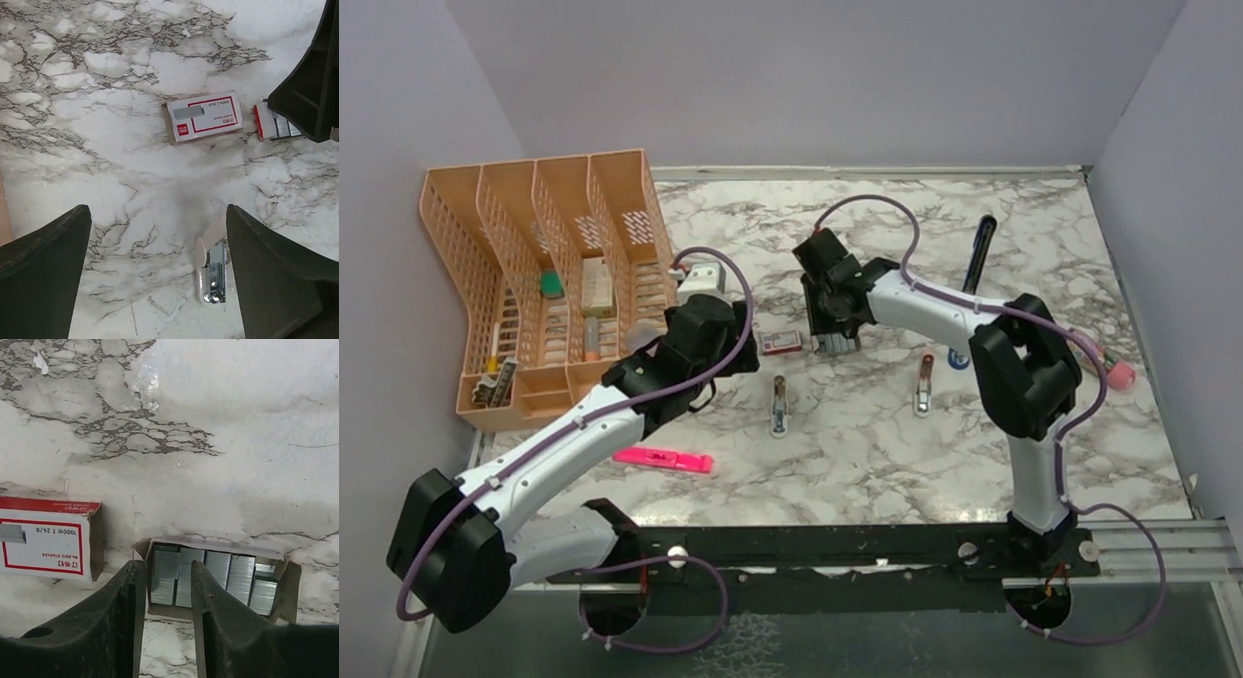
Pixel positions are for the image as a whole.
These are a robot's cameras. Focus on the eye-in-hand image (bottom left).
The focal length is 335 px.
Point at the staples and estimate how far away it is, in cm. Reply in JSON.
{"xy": [236, 577], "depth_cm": 17.4}
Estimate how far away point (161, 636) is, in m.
0.20
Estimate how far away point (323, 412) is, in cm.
15.0
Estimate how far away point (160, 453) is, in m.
0.16
